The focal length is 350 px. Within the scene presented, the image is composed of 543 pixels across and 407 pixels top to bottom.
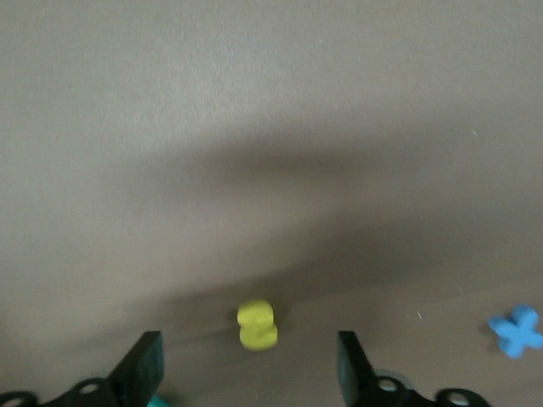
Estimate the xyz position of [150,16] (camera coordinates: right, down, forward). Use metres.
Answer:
(-0.055, -0.086, 0.160)

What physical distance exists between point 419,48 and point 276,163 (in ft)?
0.289

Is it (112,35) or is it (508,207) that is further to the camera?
(508,207)

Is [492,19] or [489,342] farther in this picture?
[489,342]

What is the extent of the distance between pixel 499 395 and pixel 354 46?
0.222 m

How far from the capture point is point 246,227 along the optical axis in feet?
0.594

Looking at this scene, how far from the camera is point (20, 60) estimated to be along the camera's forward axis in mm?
161

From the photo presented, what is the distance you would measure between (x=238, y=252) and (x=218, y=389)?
0.280ft

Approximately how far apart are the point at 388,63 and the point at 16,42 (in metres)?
0.174

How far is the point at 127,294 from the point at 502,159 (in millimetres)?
211

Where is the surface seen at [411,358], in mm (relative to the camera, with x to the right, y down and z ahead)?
(82, 91, 201)

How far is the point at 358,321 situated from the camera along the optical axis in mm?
195

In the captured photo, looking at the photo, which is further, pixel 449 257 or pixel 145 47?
pixel 449 257

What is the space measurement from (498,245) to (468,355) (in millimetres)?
69

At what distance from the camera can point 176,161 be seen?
0.568 feet

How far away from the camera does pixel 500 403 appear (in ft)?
0.688

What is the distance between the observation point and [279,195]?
0.179m

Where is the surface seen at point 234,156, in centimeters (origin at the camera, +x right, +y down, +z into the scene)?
(-1.8, -2.4, 17.4)

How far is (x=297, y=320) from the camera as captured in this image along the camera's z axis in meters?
0.193

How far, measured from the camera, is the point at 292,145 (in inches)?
6.85

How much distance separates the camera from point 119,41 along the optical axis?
0.161 m
